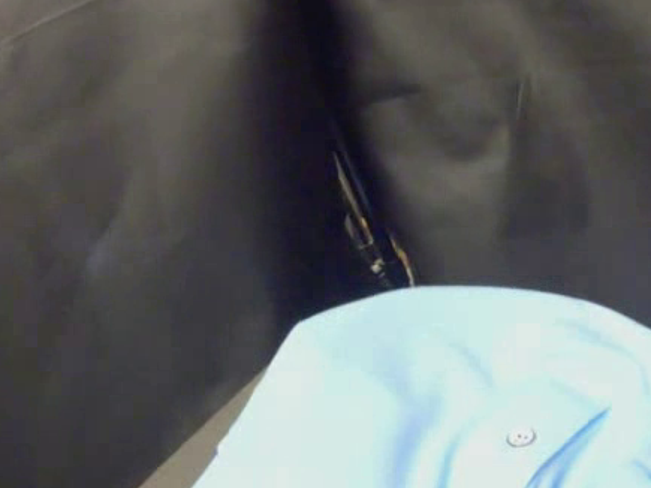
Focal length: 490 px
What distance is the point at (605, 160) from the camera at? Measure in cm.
Around 29.6 centimetres.
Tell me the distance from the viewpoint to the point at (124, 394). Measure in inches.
Around 13.1 inches.
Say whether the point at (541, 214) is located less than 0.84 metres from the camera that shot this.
Yes.
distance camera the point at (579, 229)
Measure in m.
Around 0.339 metres.
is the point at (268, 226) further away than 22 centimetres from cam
Yes.
